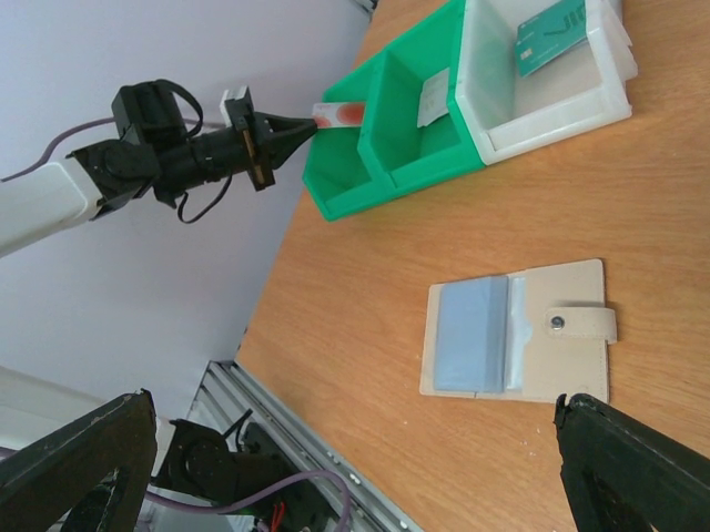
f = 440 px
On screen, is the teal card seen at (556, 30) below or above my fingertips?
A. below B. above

B.

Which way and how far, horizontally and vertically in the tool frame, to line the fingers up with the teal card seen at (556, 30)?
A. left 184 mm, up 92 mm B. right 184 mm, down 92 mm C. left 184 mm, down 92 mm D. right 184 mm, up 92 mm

D.

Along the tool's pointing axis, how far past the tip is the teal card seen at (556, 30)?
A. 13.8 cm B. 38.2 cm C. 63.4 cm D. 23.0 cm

B.

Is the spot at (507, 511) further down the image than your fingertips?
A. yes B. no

A.

